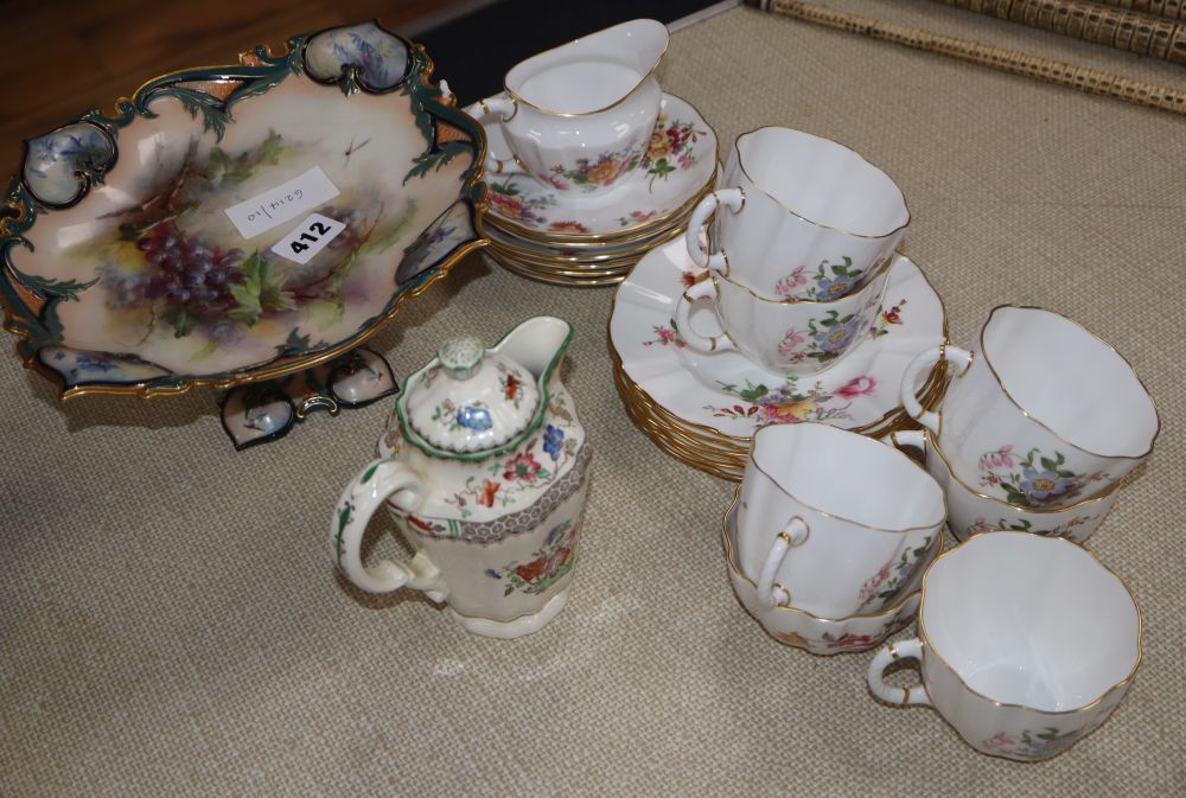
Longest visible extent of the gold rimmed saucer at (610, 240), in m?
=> Lengthwise, the gold rimmed saucer at (610, 240) comes in at around 0.119 metres.
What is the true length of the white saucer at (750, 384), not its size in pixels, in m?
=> Measured end to end, the white saucer at (750, 384) is approximately 0.160 metres.
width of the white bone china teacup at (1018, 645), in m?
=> Width-wise, the white bone china teacup at (1018, 645) comes in at 0.099 metres.
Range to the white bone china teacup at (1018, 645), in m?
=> The depth of the white bone china teacup at (1018, 645) is 0.762 metres.
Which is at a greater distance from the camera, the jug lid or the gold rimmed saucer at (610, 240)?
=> When the jug lid and the gold rimmed saucer at (610, 240) are compared by camera distance, the farther is the gold rimmed saucer.
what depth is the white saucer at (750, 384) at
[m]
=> The white saucer at (750, 384) appears at a camera distance of 0.836 metres.
